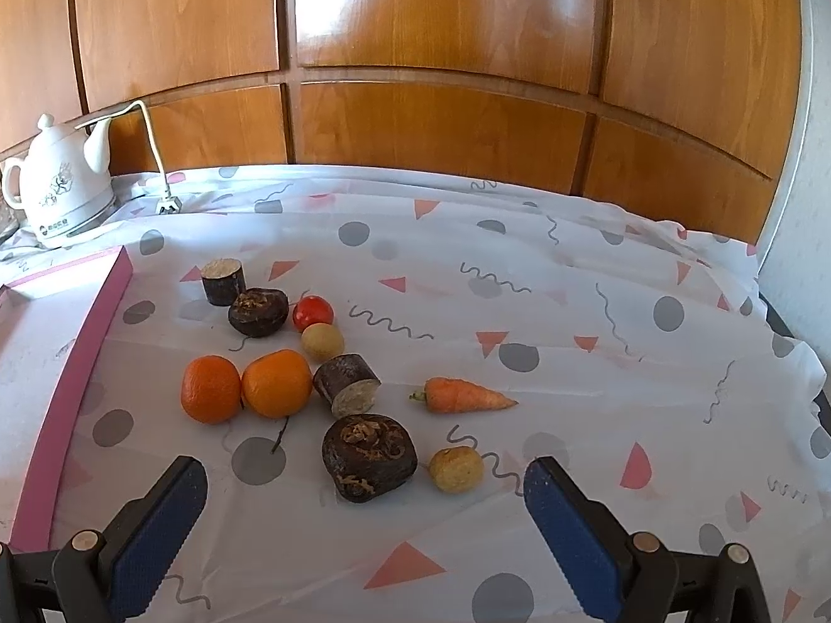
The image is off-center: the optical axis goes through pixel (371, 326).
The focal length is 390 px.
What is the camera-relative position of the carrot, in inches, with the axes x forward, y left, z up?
(8.6, -1.8, -1.1)

